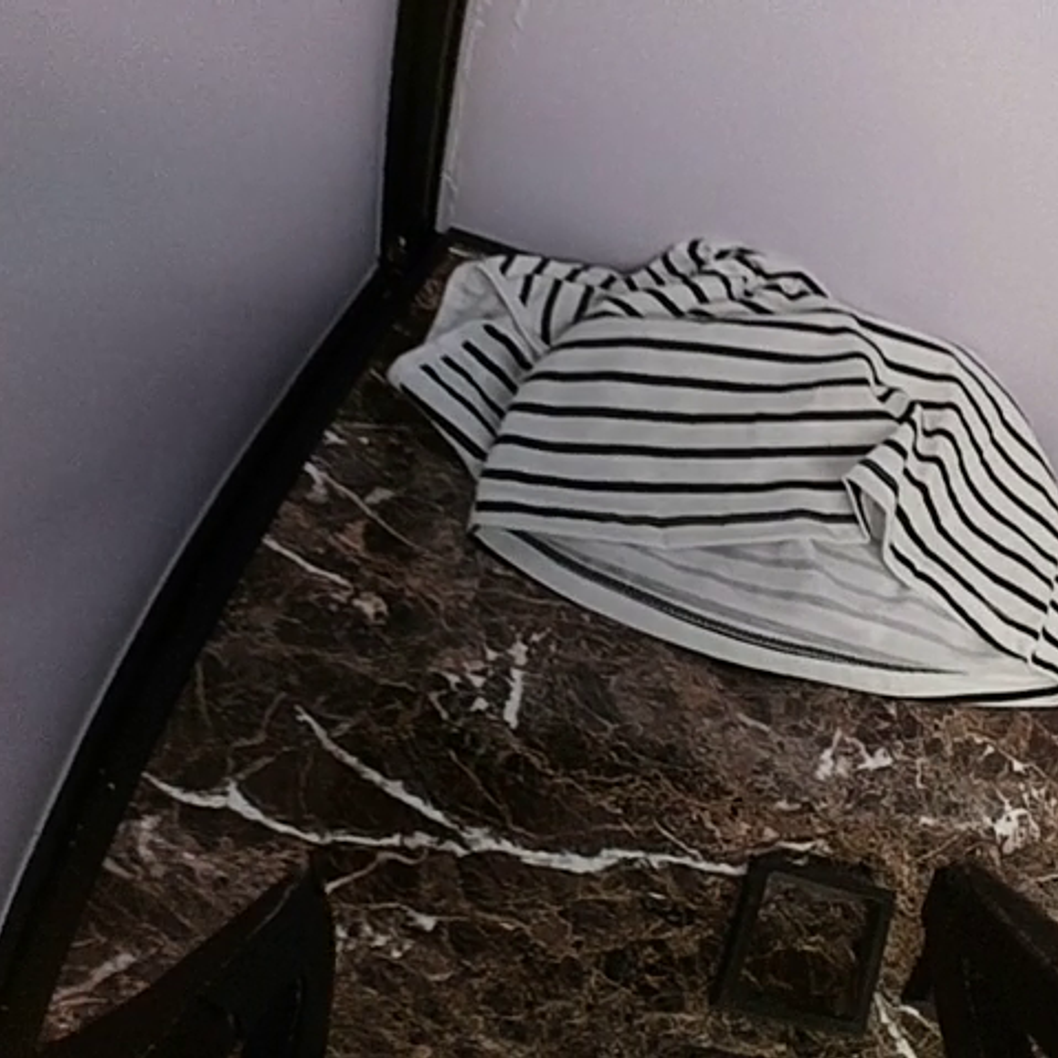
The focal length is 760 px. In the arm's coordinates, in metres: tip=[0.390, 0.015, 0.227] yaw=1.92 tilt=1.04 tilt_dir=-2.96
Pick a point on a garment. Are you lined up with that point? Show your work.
Garment: at (769, 475)
Spot straight below the gripper: (471, 961)
Error right in the image ≈ 0.126 m
Error up in the image ≈ 0.219 m
Image right, in the arm's axes = (cos(yaw), sin(yaw)) = (cos(1.92), sin(1.92)) = (-0.342, 0.940)
Image up, in the arm's axes = (-sin(yaw), cos(yaw)) = (-0.940, -0.342)
Move = error right × image right + error up × image up = 0.126 × (-0.342, 0.940) + 0.219 × (-0.940, -0.342) = (-0.249, 0.044) m
Goal = tip + move = (0.390, 0.015) + (-0.249, 0.044) = (0.141, 0.059) m
Distance to move = √((-0.249)² + 0.044²) = 0.253 m
Lined up (within 0.02 m)? 0.253 ≥ 0.02, so no
